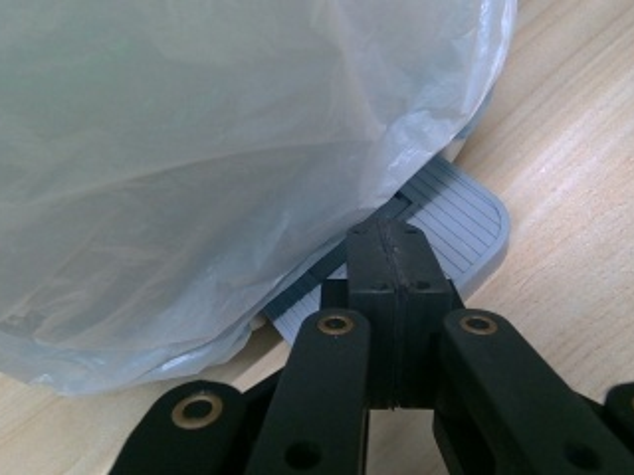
> How far is it from the plastic liner at (x=175, y=159) over to pixel (x=351, y=26) (inches)?
1.4
> Tell me which of the plastic liner at (x=175, y=159) and pixel (x=553, y=179) is more distant from the lens.
pixel (x=553, y=179)
> what is distance of pixel (x=121, y=194) to the camera
Measure in inches.
2.8
> What's the distance to pixel (x=438, y=177) from the camera position (inches)?
4.8
> Depth estimate for pixel (x=545, y=303), please. Measure in inches.
4.1
> Give me the range from the camera to pixel (x=627, y=377). Measure in inches.
3.5
